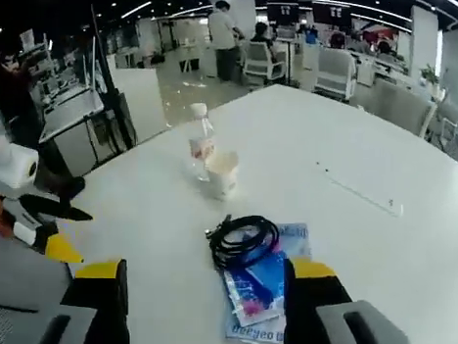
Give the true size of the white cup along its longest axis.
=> 9.7 cm
